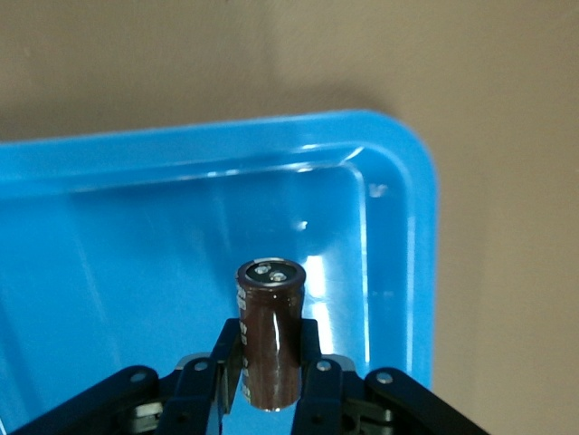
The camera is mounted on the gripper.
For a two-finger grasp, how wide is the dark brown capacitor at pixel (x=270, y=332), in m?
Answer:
It measures about 0.025 m.
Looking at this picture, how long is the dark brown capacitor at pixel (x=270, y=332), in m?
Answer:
around 0.066 m
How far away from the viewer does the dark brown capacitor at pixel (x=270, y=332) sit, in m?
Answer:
I'd say 0.142 m.
